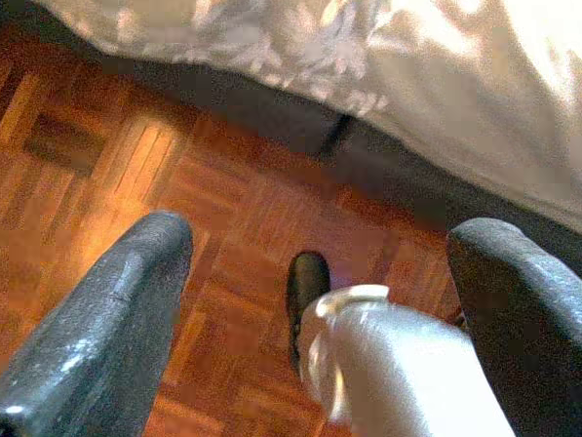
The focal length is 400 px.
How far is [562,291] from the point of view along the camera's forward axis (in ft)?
0.221

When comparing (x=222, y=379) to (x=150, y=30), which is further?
(x=222, y=379)

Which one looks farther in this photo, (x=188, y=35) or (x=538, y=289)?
(x=188, y=35)

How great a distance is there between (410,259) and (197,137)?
17.24 inches

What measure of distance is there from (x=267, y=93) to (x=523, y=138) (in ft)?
0.901

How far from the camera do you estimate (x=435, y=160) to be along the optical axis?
443 millimetres

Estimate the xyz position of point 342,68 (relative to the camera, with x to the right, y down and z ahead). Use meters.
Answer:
(0.046, -0.135, 0.353)

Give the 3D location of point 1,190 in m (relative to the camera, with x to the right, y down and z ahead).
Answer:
(-0.499, -0.048, 0.670)

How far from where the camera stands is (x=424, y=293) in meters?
0.704

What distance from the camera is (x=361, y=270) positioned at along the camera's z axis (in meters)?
0.699

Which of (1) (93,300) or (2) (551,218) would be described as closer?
(1) (93,300)

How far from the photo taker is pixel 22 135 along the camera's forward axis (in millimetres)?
679

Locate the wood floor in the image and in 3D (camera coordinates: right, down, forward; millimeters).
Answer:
[94, 176], at (-343, -74, 678)

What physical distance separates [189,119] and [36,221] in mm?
314

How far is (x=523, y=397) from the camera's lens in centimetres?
7.3

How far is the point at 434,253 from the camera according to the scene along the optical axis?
27.81 inches

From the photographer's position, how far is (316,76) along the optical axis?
385mm

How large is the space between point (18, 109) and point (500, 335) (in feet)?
2.706
